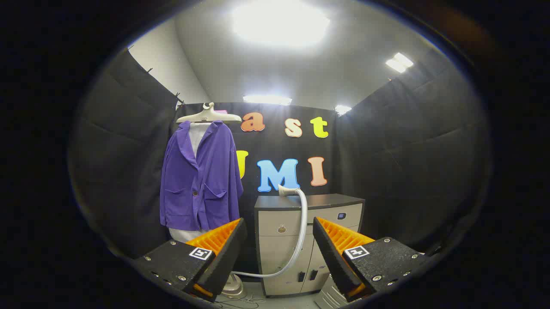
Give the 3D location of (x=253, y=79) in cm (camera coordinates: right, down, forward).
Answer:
(-51.5, -187.3, 237.5)

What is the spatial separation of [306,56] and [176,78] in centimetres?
214.4

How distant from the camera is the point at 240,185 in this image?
64.2 centimetres

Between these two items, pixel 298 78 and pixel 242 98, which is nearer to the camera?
pixel 298 78

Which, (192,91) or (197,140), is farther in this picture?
(192,91)

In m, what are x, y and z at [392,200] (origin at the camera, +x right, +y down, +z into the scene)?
(0.728, 0.300, 0.651)

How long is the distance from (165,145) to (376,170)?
1.803m

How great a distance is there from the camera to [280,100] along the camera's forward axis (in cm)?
297.4

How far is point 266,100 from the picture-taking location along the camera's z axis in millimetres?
2946

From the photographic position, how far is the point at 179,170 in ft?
1.716

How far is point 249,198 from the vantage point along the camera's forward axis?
3.594ft

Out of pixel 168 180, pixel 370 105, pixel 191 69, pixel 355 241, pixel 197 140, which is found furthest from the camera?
pixel 191 69

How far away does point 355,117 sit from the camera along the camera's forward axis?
3.584 feet

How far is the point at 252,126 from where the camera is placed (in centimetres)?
128.6

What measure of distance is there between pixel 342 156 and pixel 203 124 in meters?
1.114

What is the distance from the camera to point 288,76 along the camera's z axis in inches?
89.92

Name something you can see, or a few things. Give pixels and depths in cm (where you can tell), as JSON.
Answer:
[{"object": "hanger", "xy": [209, 115]}, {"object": "purple jacket", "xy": [200, 180], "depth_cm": 52.0}]

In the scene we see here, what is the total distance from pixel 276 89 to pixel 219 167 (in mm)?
2847
